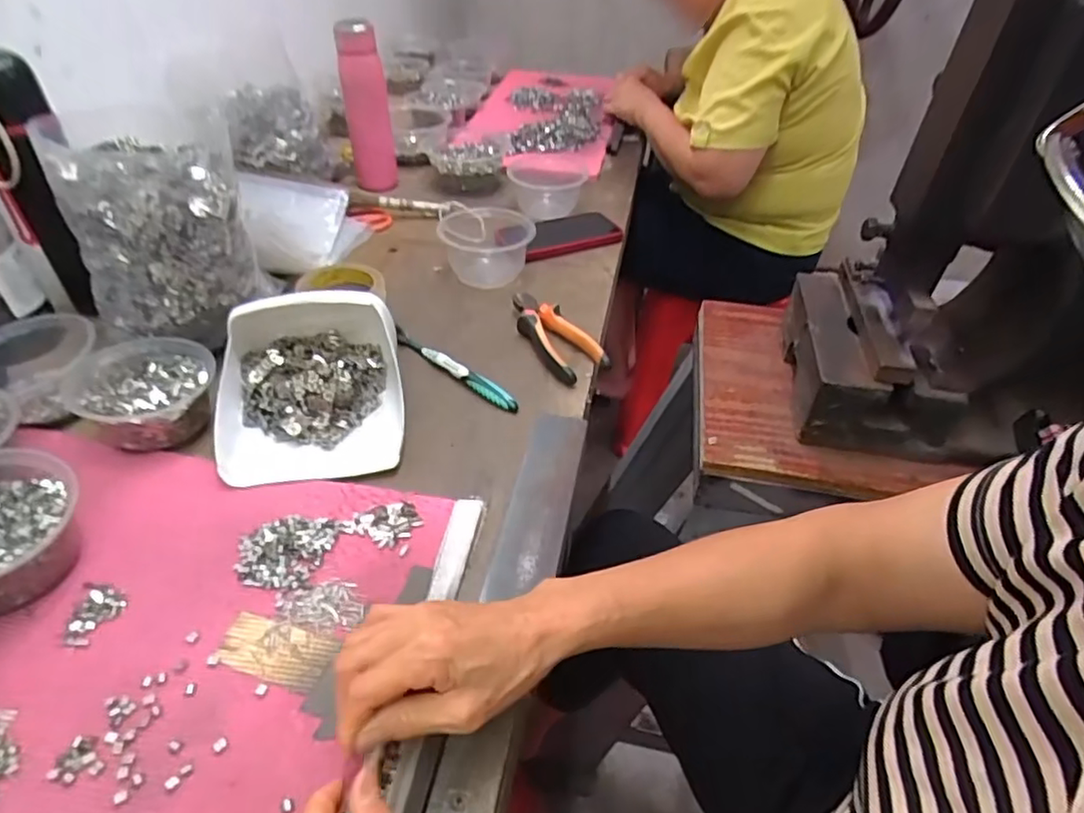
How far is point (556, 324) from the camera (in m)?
0.658
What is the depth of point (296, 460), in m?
0.510
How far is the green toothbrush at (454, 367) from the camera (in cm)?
62.9
